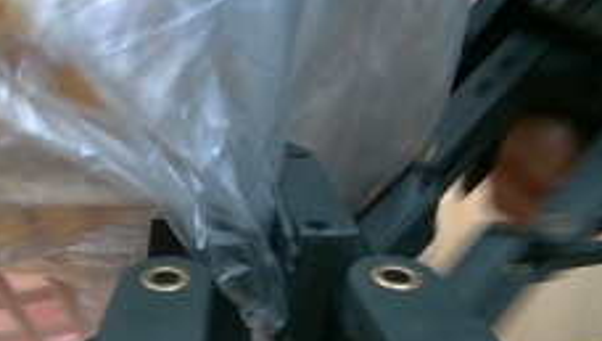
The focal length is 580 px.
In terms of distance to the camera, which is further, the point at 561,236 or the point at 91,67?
the point at 561,236

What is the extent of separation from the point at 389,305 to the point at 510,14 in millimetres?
144

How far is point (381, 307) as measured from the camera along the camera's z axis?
0.232 feet

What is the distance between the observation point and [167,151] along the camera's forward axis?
0.087 metres

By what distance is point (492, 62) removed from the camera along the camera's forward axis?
18.2cm

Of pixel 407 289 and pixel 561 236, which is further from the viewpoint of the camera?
pixel 561 236

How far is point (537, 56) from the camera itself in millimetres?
177

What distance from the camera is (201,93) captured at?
3.57 inches

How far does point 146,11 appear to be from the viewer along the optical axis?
0.088m

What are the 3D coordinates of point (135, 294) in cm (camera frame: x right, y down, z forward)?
(-2.1, 1.6, 7.0)

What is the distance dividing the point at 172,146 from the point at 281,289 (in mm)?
28

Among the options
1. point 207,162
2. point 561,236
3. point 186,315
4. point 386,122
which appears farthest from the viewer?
point 386,122

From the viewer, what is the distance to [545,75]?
17.9cm

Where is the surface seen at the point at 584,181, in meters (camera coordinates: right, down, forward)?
(0.066, 0.003, 0.150)

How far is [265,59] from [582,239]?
0.090 metres

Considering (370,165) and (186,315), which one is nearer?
(186,315)

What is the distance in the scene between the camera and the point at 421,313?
0.071 meters

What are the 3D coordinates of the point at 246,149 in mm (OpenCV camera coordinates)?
(-9, -3, 95)

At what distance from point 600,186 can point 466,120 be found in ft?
0.127

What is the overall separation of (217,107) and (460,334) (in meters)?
0.049

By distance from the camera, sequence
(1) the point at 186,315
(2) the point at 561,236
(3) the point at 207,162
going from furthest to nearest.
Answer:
(2) the point at 561,236 → (3) the point at 207,162 → (1) the point at 186,315

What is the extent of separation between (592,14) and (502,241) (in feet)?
0.240

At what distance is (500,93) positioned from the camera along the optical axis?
17.4 cm
